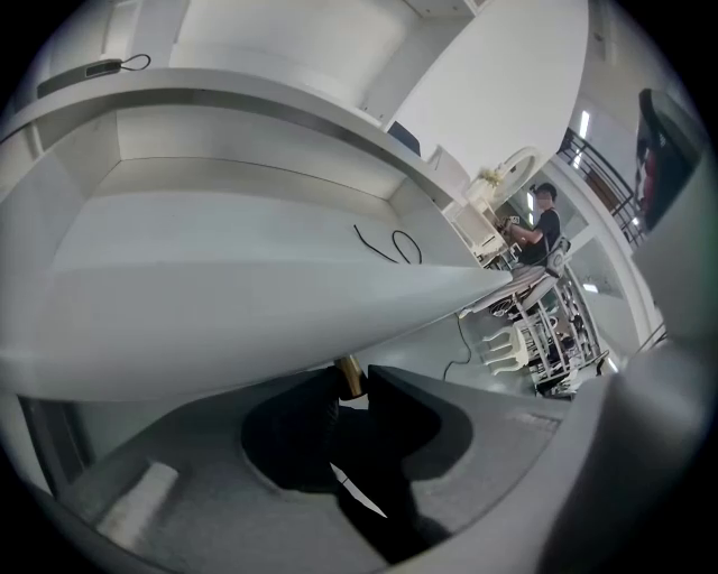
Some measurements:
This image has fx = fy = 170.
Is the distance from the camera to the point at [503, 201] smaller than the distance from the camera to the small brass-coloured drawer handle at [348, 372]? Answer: no
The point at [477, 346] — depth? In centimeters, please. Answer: 149.3 cm
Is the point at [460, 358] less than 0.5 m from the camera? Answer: no
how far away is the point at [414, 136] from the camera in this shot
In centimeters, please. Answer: 66.8 cm
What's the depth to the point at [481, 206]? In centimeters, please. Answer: 118.2 cm
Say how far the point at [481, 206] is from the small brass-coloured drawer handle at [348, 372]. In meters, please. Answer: 1.693 m
